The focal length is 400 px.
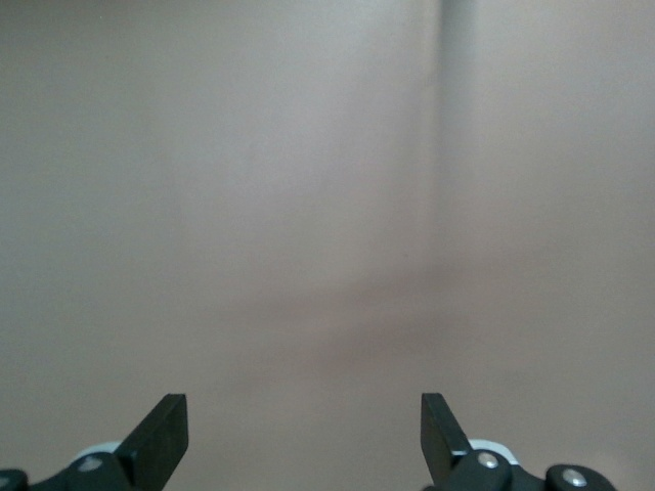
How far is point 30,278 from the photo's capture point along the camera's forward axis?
1.634 feet

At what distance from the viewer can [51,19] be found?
0.461 metres

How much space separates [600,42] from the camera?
19.43 inches

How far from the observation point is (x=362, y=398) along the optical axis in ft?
1.770

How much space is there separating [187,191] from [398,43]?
0.318m

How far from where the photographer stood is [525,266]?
0.527m

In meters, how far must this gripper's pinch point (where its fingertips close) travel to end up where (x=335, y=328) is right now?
0.364

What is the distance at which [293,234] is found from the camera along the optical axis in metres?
0.507

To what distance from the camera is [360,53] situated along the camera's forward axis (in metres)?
0.483

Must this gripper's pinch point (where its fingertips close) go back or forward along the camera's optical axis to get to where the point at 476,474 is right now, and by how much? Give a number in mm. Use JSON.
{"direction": "back", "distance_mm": 66}

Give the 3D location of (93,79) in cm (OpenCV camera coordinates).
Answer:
(-28.4, -20.5, 47.2)

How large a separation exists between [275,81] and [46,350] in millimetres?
453

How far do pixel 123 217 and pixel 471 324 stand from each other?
0.473 m

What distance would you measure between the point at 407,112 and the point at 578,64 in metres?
0.225

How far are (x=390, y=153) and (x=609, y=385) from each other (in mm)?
449

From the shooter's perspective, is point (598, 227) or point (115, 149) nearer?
point (115, 149)

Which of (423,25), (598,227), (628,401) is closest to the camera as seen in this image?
(423,25)

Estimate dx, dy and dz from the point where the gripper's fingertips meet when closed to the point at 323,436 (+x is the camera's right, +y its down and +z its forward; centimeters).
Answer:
(0.1, 19.5, 38.0)

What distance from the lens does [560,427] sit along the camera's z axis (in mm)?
559

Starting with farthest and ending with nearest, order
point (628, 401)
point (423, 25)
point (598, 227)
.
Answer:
point (628, 401) > point (598, 227) > point (423, 25)

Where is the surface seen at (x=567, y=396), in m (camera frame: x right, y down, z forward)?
(0.333, 0.206, 0.554)

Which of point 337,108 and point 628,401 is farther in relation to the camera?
point 628,401

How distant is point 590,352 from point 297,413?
16.30 inches

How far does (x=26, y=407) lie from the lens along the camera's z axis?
0.520 m

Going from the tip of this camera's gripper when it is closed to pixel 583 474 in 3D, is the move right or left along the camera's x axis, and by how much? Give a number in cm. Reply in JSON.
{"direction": "right", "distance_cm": 7.0}

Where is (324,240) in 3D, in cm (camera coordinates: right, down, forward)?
(-0.7, -1.2, 51.0)

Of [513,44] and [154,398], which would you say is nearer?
[513,44]
